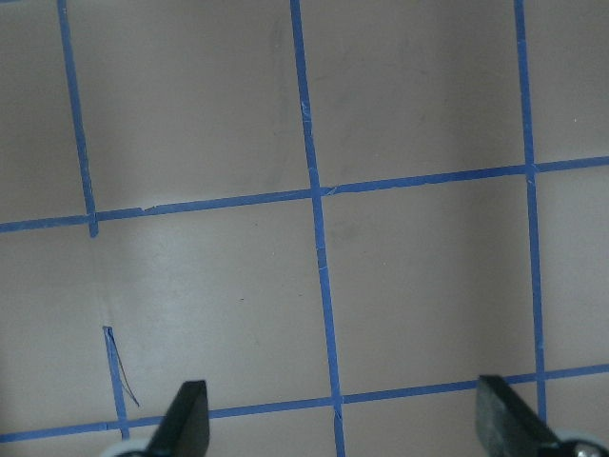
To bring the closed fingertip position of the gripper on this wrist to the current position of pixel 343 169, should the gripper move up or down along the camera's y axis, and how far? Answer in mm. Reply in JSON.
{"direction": "up", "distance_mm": 122}

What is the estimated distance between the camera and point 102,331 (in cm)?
49.6

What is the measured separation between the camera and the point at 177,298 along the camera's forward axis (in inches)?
19.45

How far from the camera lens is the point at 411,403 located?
513 mm

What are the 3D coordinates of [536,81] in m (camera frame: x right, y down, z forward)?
(0.249, -0.159, 0.478)

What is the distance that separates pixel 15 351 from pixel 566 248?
63.2 cm

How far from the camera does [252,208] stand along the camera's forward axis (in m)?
0.486

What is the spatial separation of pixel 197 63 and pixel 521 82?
34.9 cm

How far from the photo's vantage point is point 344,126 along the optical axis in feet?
1.571

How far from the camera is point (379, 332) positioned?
1.650 feet

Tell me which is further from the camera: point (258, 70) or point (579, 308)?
point (579, 308)

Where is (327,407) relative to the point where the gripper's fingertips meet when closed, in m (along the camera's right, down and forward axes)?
(0.013, 0.148, 0.351)

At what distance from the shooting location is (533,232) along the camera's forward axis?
49.5 cm

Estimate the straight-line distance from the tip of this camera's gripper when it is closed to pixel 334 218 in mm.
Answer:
336

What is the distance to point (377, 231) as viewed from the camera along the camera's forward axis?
1.612 feet

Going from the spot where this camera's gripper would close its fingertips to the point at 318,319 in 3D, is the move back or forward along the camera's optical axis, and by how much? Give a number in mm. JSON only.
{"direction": "forward", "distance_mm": 340}

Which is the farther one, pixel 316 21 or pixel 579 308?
pixel 579 308

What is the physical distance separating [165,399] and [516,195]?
0.457 metres

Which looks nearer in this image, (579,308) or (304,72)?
(304,72)

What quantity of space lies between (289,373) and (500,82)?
0.398 metres

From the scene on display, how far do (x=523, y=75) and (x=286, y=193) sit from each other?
0.939 feet

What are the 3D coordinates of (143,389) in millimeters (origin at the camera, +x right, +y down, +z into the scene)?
(-186, 184, 504)

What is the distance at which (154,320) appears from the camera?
496 millimetres

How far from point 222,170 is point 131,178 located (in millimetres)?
98

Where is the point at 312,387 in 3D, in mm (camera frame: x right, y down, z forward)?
(7, 182, 508)
